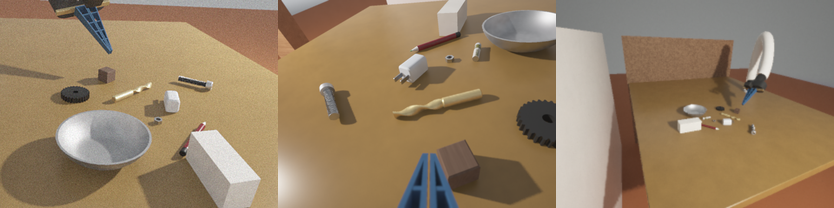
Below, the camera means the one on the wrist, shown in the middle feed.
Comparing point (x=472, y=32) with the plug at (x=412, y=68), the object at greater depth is point (x=472, y=32).
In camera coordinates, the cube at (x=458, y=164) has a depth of 5 inches.
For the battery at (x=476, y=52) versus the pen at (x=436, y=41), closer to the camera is the battery.
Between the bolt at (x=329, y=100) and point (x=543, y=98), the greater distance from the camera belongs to the bolt at (x=329, y=100).
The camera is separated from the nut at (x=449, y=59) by 10 inches.
